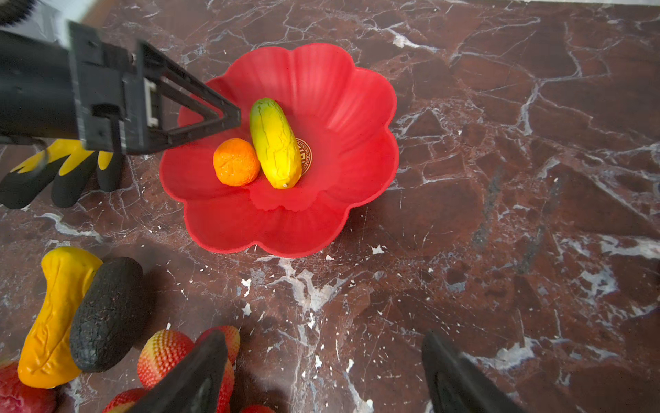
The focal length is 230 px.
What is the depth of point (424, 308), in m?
0.213
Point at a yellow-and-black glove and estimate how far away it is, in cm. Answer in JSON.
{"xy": [61, 171], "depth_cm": 27.7}
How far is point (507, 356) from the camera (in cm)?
19.3
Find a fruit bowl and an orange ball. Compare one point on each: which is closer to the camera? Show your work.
Fruit bowl: at (322, 90), depth ≈ 29.6 cm
Orange ball: at (236, 162), depth ≈ 25.6 cm
Comparison: 25.6 < 29.6
Closer to the camera: orange ball
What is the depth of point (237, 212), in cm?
25.5
